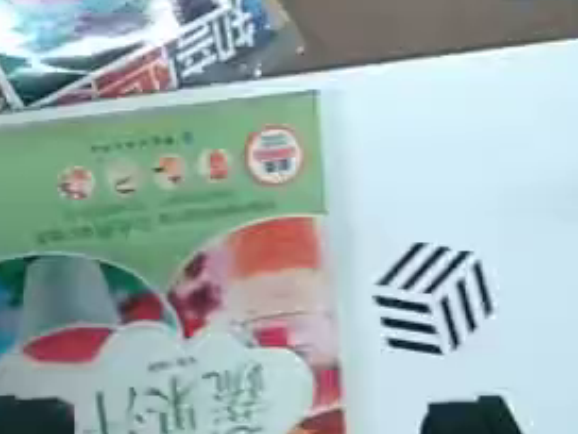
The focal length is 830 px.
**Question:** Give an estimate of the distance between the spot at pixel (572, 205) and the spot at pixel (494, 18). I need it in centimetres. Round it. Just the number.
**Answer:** 15

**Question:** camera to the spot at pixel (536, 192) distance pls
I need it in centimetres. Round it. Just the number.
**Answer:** 43

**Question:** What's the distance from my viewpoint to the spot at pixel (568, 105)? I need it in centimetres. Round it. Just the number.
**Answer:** 42

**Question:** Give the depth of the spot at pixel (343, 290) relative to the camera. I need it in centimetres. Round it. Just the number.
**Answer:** 44

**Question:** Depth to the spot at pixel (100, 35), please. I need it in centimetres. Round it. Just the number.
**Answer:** 48

